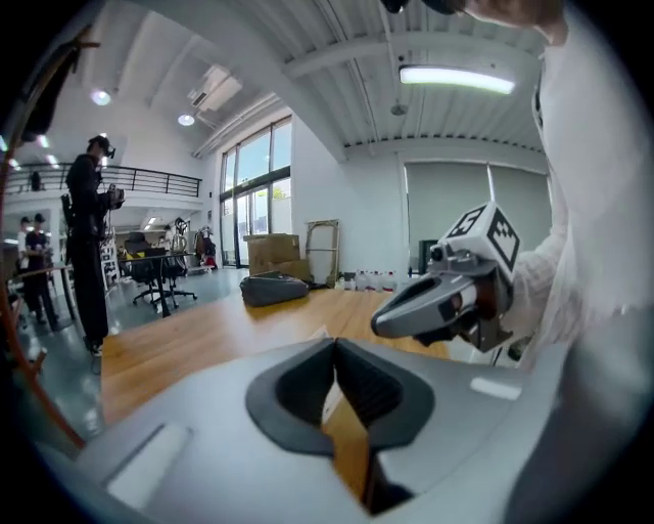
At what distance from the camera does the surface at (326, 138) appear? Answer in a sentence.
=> Looking through the camera, the surface at (326, 138) is about 2.0 meters away.
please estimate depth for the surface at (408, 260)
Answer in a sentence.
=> From the viewpoint of this photo, the surface at (408, 260) is 2.6 meters away.
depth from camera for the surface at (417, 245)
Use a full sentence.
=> The distance from the camera to the surface at (417, 245) comes out to 2.6 meters.
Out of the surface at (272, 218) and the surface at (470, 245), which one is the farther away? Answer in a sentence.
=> Between the surface at (470, 245) and the surface at (272, 218), the one that lies farther from the camera is the surface at (272, 218).
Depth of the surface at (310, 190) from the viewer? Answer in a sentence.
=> The surface at (310, 190) appears at a camera distance of 3.1 meters.
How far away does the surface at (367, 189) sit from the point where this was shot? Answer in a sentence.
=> From the viewpoint of this photo, the surface at (367, 189) is 2.7 meters away.
